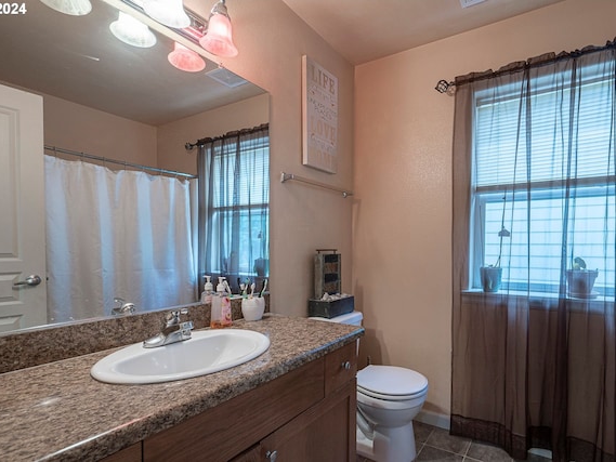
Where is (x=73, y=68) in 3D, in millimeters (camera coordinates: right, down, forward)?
(-746, -518, 1063)

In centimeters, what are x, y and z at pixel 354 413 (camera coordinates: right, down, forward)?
(19, 75, 131)

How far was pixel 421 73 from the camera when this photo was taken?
2182 millimetres

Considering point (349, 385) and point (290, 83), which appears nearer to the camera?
point (349, 385)

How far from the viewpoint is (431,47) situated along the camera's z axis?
2.15m

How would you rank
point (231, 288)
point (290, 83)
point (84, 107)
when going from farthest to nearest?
1. point (290, 83)
2. point (231, 288)
3. point (84, 107)

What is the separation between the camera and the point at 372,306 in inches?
93.7

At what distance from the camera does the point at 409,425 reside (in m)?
1.74

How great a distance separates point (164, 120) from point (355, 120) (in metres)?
1.56

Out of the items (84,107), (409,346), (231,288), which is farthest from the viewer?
(409,346)

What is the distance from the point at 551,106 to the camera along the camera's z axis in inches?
68.0

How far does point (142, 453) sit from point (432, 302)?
6.18 feet

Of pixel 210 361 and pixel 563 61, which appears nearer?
pixel 210 361

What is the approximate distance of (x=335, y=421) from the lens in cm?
118

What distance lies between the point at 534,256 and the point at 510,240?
146 millimetres

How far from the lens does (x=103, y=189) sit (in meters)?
1.12

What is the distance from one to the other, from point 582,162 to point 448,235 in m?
0.79

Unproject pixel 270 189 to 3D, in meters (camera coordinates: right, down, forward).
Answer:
(-0.20, -0.22, 1.73)

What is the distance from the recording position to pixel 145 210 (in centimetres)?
125

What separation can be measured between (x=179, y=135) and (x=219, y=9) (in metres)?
0.54

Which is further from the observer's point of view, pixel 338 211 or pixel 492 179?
pixel 338 211

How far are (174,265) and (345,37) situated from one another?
5.98ft

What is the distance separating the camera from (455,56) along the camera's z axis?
206cm
